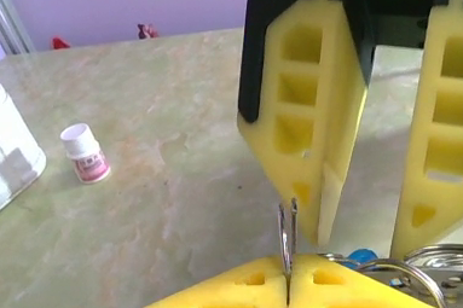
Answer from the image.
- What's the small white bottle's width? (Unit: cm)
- 2.6 cm wide.
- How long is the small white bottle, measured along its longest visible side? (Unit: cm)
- Best guess, 5.7 cm.
